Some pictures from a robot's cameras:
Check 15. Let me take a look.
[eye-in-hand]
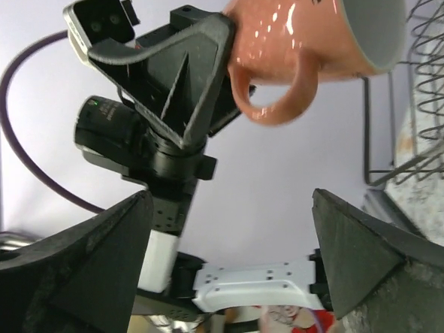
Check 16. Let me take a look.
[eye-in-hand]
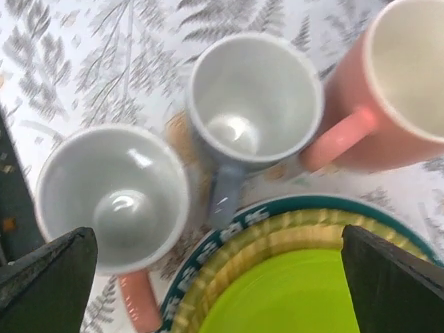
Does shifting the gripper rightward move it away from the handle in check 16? no
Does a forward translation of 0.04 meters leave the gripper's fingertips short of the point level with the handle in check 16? yes
